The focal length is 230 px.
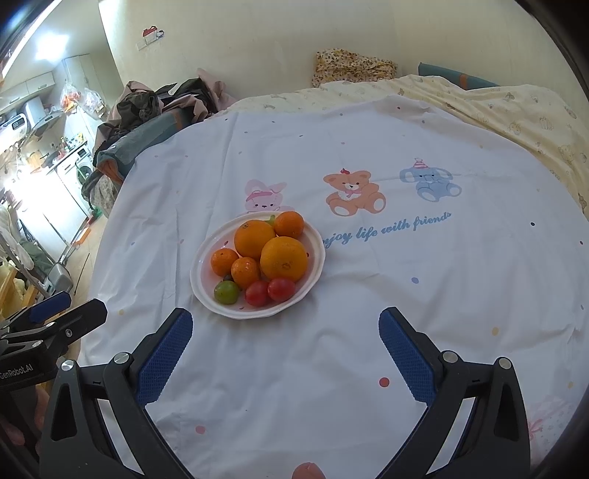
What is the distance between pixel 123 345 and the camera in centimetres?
24.9

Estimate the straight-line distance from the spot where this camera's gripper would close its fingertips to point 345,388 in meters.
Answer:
0.135

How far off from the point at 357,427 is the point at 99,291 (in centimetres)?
47.3

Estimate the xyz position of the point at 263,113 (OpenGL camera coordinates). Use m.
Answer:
(-0.083, 0.500, -0.759)

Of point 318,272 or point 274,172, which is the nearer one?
point 318,272

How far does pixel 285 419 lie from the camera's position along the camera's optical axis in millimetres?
180

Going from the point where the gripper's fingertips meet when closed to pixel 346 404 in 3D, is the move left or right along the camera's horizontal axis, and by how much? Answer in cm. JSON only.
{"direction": "right", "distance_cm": 5.8}

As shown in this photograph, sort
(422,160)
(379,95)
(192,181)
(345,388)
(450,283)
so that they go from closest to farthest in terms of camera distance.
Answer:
(345,388) < (450,283) < (422,160) < (192,181) < (379,95)

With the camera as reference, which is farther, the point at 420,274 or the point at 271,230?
the point at 271,230

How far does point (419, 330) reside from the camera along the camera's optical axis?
0.691ft

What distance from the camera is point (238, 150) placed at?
570 mm

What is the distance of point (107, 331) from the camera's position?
265 millimetres

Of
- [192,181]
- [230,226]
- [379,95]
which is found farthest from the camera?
[379,95]

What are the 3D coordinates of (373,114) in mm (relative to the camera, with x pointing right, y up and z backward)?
(299, 446, -641)

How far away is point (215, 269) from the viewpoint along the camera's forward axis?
32.1cm

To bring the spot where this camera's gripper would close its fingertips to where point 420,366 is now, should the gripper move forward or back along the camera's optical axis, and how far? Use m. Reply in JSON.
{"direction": "back", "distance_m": 0.065}

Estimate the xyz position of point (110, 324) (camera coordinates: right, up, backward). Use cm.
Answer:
(-28.6, -12.9, -27.2)

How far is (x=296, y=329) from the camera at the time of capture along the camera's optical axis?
0.836 ft

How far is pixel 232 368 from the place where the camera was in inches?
9.20

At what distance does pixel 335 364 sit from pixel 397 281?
128mm

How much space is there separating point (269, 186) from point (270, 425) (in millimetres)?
414

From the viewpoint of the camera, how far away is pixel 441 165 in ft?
1.286

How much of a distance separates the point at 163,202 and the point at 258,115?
500 millimetres

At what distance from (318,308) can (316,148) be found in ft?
1.356

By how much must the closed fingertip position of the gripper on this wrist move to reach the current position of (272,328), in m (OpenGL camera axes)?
(-0.017, -0.065, -0.135)

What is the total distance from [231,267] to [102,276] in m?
0.306

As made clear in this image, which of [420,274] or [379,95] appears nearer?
[420,274]
